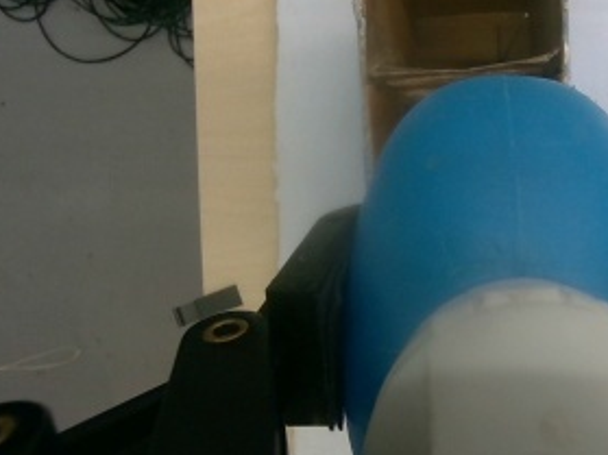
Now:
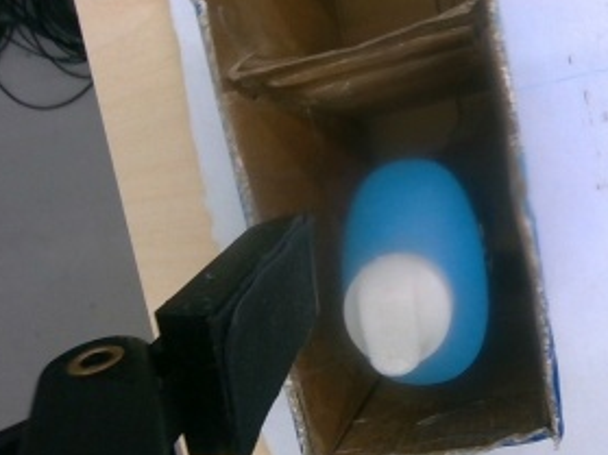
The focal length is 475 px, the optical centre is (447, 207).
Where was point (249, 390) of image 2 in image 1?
on the gripper
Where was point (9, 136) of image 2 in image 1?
[43, 81]
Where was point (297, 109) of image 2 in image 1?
[395, 105]
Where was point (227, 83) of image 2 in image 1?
[369, 78]
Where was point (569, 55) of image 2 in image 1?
[595, 100]
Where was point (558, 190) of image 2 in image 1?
hidden
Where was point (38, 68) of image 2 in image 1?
[84, 23]
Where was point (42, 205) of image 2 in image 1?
[61, 152]
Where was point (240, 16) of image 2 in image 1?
[377, 31]
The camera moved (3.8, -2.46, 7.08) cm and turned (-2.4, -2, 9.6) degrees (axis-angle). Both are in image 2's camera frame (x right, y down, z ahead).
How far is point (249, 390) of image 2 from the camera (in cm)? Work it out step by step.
Same point in image 1: it moves with the camera, so can't triangulate
Depth by eye ≈ 7.3 cm
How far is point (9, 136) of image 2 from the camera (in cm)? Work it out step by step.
Same point in image 1: (43, 81)
Lens distortion: small
Without the rotation = (43, 81) rotated by (2.4, 2, -9.6) degrees = (51, 130)
Shift in x = 51 − 9 = 42 px
Pixels from centre = 51 − 447 = -396 px
Depth = (focal length × move right − pixels from centre × move ahead) ÷ shift = (475 × 3.8 − (-396) × 7.08) ÷ 42 = (1805 − (-2803.68)) ÷ 42 = 4608.68 ÷ 42 = 109.7 cm
